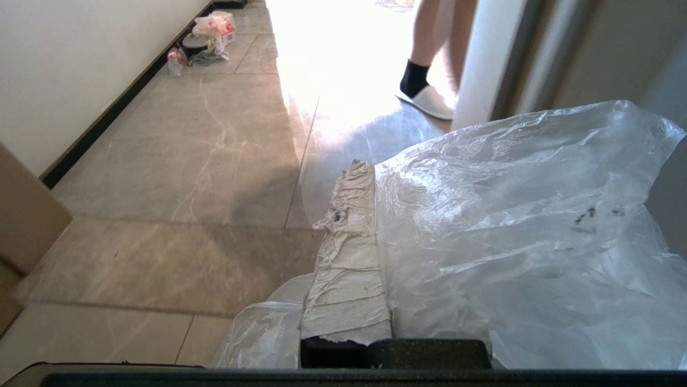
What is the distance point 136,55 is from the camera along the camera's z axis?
144.3cm

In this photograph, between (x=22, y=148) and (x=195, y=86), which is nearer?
(x=22, y=148)

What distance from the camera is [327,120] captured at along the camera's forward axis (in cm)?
125.3

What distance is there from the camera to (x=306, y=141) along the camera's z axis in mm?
1180

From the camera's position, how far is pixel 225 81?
148.0 cm

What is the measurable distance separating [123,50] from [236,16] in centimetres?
80.9

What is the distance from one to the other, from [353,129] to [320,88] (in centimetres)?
30.5

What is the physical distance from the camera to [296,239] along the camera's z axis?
906 millimetres

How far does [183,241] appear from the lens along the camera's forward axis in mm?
914

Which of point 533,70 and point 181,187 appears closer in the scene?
point 533,70

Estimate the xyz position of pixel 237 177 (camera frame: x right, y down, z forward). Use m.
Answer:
(-0.328, -0.058, 1.072)

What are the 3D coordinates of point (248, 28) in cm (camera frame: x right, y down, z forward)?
(-51.0, -89.9, 186.0)

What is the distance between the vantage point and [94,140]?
48.50 inches

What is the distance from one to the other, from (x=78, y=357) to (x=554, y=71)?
0.950m

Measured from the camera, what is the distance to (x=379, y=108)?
1294 mm

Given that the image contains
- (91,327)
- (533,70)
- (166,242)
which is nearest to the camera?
(533,70)

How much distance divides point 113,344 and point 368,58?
139.4 centimetres

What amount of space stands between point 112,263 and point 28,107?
55.8 centimetres

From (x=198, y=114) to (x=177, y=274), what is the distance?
2.319 ft

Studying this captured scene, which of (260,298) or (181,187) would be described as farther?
(181,187)

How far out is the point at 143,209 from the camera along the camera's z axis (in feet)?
3.277

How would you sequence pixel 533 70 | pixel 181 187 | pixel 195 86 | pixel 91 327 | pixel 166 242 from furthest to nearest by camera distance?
pixel 195 86 > pixel 181 187 > pixel 166 242 > pixel 91 327 > pixel 533 70

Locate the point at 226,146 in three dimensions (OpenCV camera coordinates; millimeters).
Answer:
(-399, -168, 1179)
